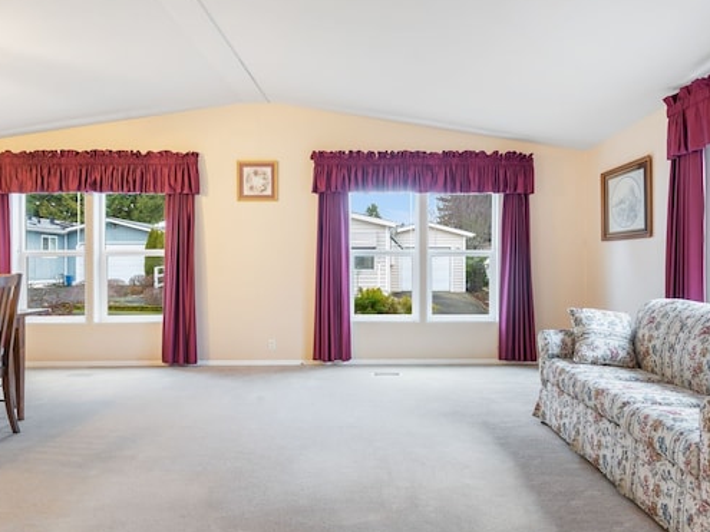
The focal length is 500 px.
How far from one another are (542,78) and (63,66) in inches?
144

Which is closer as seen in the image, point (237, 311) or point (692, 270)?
point (692, 270)

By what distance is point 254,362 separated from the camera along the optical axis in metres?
5.38

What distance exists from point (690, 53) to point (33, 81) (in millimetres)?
4844

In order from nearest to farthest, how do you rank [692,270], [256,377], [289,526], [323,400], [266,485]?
[289,526] → [266,485] → [692,270] → [323,400] → [256,377]

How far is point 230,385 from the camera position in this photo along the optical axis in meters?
4.52

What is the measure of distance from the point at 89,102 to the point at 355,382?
3593 mm

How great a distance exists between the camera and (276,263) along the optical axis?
5.37m

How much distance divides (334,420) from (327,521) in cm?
134

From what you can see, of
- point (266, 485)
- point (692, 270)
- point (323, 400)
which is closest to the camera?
point (266, 485)

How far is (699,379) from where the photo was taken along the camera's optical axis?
2517mm

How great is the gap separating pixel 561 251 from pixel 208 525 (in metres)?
4.40

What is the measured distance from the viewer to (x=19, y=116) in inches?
196

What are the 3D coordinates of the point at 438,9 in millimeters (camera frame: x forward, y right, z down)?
(2859, 490, -1503)

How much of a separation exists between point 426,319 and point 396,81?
8.22 feet

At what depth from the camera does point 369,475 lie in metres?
2.57

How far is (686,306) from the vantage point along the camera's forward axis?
2.95m

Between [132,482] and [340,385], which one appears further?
[340,385]

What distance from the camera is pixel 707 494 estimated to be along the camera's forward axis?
5.59 ft

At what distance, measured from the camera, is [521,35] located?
118 inches

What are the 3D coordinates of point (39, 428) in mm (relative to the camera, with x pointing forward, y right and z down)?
(3490, -2098, 1083)

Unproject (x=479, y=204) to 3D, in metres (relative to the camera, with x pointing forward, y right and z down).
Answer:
(5.39, 1.39, -0.68)

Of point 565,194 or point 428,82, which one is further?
point 565,194
